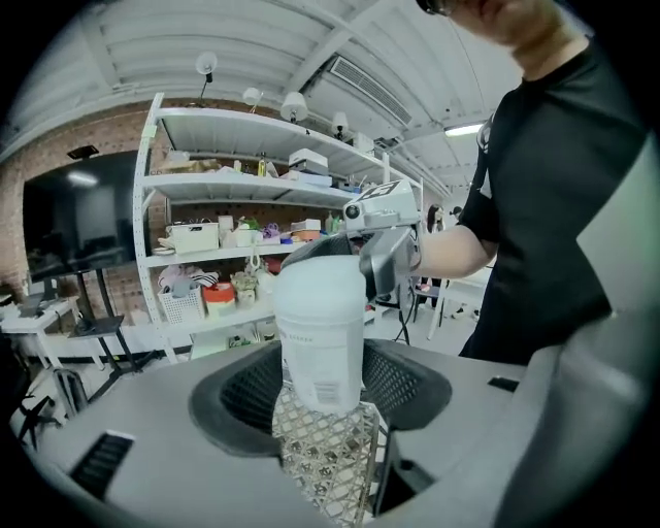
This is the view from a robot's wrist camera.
Which is nearest the camera out of point (190, 219) and point (225, 290)? Tell me briefly. -> point (225, 290)
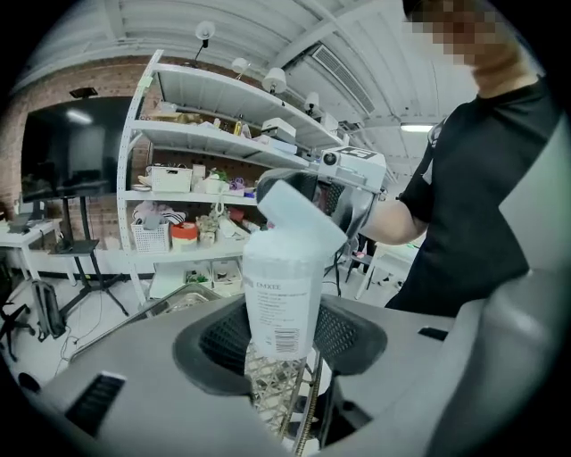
Which is nearest the camera out of point (384, 260) and point (384, 129)? Tell me briefly. -> point (384, 260)
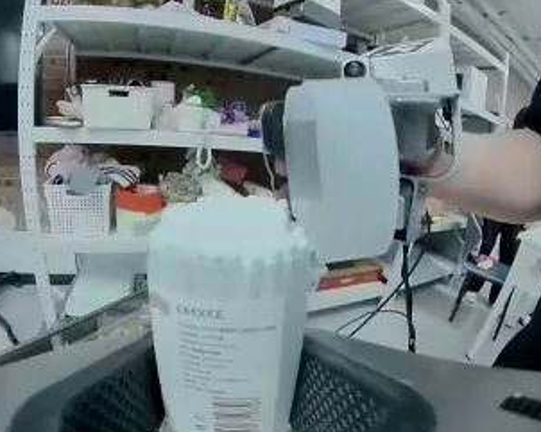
Which is nearest the camera out of point (135, 95) and point (135, 36)? Tell me briefly. -> point (135, 95)
